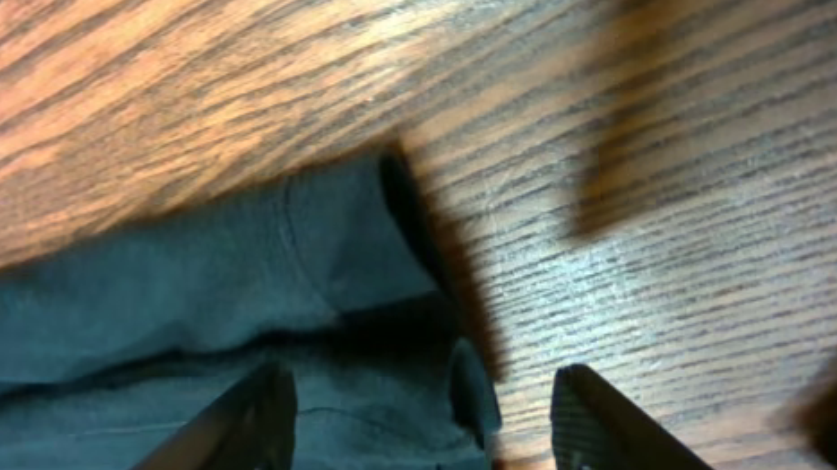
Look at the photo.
Left or right: which way must the jaws travel to line up with the dark cloth near (x=29, y=377)? Reply in plain English.
Left for the dark cloth near (x=29, y=377).
From this vantage point, how far off is the dark cloth near (x=29, y=377)? Roughly is fine. Reply in plain English.
Roughly 16 centimeters from the viewpoint.
